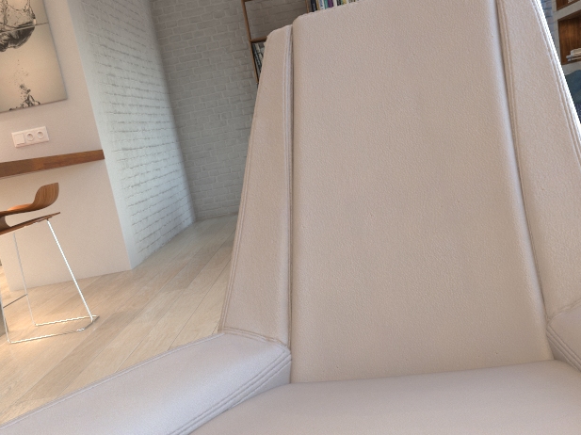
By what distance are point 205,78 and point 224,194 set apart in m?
1.27

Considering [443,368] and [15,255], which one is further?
[15,255]

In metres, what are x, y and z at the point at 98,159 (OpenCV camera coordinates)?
(-1.39, -0.41, 6.13)

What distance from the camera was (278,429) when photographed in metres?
1.09

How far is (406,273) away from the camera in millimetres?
1331

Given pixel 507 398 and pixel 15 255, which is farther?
pixel 15 255

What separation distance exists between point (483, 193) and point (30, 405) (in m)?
2.29

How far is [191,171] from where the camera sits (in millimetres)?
9648

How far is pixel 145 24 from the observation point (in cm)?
894

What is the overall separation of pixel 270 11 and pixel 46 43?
3.69 meters

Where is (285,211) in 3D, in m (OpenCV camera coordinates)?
(-0.01, -0.01, 1.41)

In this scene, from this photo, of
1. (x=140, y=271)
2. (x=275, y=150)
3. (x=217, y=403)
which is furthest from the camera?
(x=140, y=271)

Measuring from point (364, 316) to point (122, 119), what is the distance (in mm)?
6059

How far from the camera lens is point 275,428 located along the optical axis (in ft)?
3.61

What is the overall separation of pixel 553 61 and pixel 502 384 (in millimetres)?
511

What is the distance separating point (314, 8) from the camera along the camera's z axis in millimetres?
9078

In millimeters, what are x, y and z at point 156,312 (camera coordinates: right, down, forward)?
(-728, 512, 4451)

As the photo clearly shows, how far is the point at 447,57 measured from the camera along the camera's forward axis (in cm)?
137

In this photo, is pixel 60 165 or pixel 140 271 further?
pixel 140 271

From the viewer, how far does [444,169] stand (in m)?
1.33

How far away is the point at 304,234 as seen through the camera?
139 cm

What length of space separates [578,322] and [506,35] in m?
0.47

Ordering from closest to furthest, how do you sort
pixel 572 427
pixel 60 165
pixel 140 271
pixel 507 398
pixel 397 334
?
pixel 572 427, pixel 507 398, pixel 397 334, pixel 60 165, pixel 140 271
